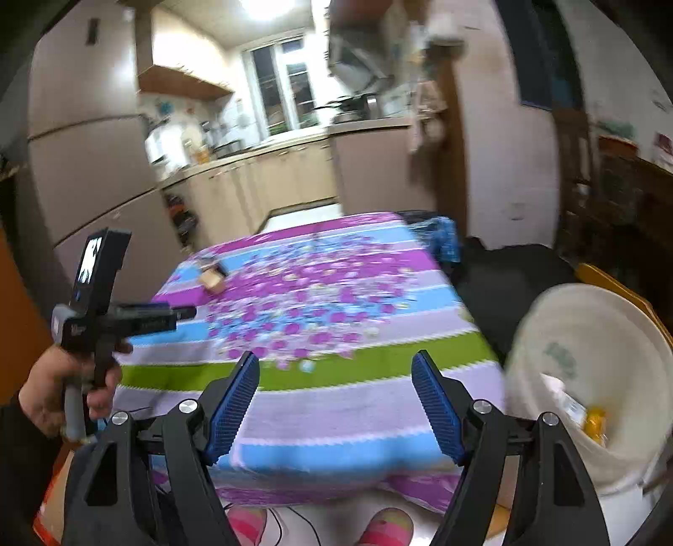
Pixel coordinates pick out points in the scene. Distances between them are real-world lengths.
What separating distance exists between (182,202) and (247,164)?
1.197 meters

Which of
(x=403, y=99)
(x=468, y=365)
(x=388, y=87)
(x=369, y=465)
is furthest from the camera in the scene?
(x=388, y=87)

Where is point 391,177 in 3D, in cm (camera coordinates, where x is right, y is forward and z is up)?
(29.4, 125.6, 57.1)

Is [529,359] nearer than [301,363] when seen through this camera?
Yes

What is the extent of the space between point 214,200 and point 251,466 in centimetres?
165.9

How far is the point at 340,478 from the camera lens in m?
0.173

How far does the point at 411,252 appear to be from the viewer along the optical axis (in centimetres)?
43.3

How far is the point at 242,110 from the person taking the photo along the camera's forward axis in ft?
8.122

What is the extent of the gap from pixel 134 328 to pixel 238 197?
1.997m

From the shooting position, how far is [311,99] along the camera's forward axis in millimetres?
2604

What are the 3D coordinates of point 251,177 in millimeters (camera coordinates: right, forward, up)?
(-833, 2305, 1073)

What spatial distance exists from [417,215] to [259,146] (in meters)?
2.373

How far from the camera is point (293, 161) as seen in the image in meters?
2.545

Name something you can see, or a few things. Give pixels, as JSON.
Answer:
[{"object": "white bin", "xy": [589, 378]}]

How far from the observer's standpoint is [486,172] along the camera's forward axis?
96.1 cm

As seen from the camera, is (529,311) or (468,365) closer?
(468,365)

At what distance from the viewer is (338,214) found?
2.421 meters

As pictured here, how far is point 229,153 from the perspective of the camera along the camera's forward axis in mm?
2305
